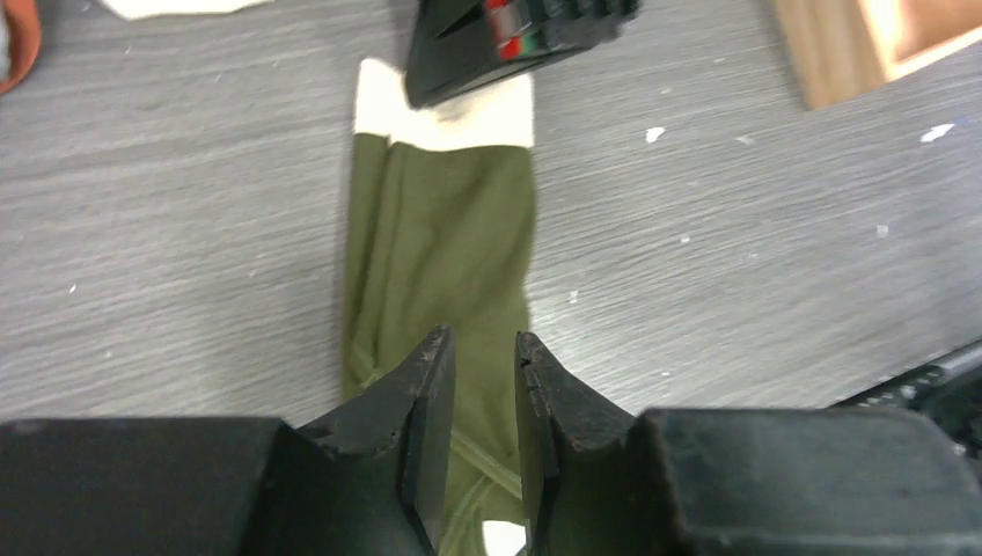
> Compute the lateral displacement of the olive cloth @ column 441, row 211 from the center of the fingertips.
About 22 mm to the left.
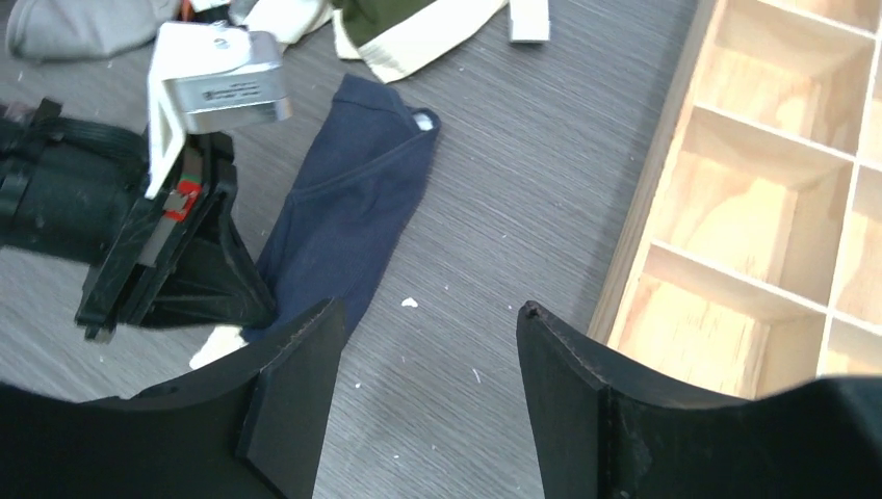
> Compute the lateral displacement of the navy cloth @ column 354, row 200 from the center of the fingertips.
About 52 mm to the left.
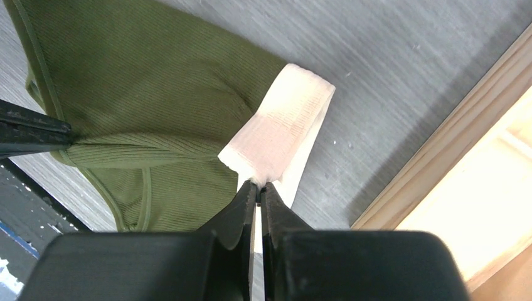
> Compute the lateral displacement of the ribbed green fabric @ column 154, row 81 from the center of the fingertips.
About 77 mm to the left.
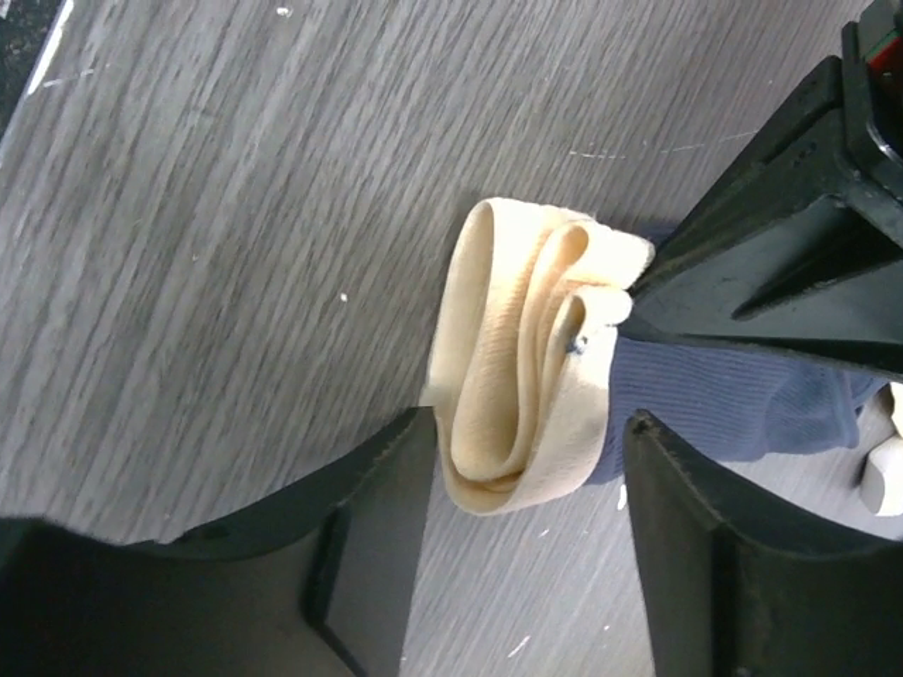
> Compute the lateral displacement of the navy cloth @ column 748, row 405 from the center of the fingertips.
About 75 mm to the right.
